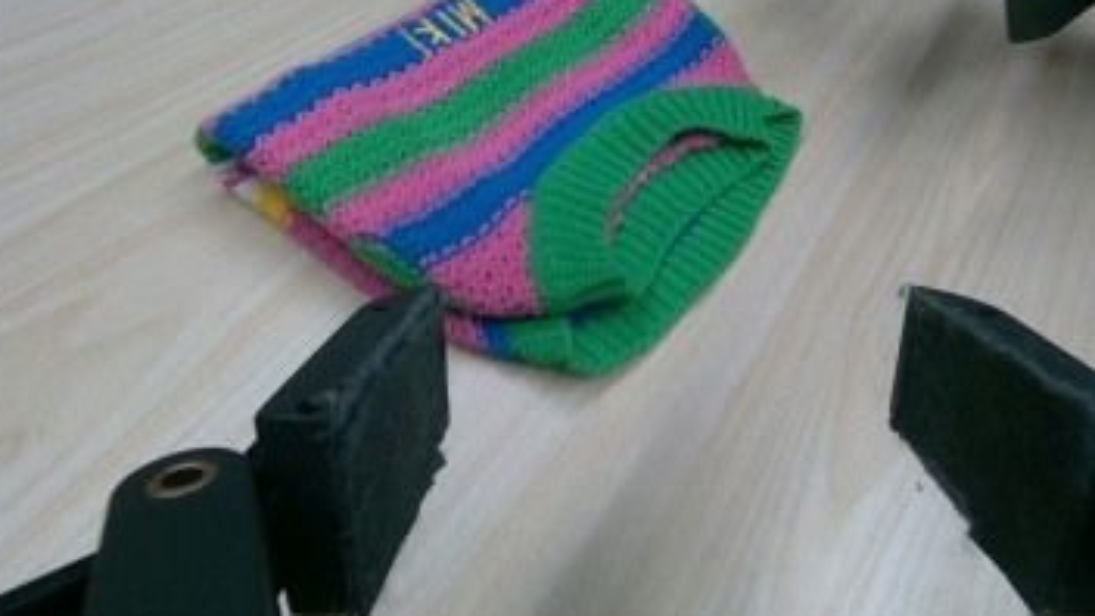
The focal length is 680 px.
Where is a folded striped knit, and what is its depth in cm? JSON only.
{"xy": [499, 132], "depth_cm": 21.0}
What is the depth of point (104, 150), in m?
0.204
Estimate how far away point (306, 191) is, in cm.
17.4
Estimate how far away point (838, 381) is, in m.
0.193
